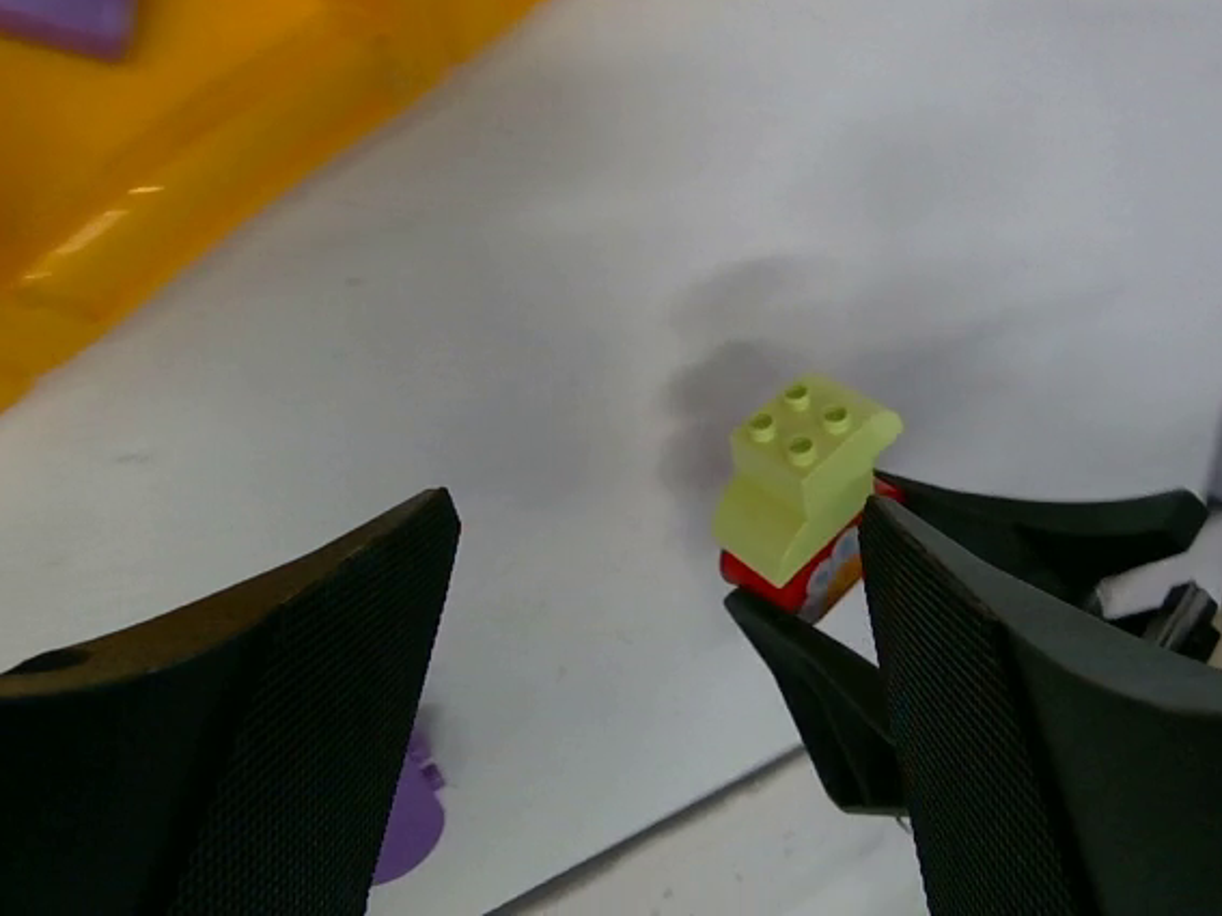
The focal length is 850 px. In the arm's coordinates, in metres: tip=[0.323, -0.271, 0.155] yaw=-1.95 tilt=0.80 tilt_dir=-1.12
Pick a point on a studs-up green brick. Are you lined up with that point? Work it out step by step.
Studs-up green brick: at (807, 451)
Where the gripper would land if lowered vertically: (406, 336)
Offset right in the picture ~ 0.089 m
Offset up in the picture ~ -0.028 m
Picture right, in the arm's axes = (cos(yaw), sin(yaw)) = (cos(-1.95), sin(-1.95)) = (-0.370, -0.929)
Picture up, in the arm's axes = (-sin(yaw), cos(yaw)) = (0.929, -0.370)
Move = offset right * picture right + offset up * picture up = 0.089 * (-0.370, -0.929) + (-0.028) * (0.929, -0.370) = (-0.059, -0.072) m
Target = tip + move = (0.323, -0.271) + (-0.059, -0.072) = (0.264, -0.343) m
Distance to move = sqrt((-0.059)**2 + (-0.072)**2) = 0.093 m
Lined up (within 0.02 m)? 0.093 >= 0.02, so no
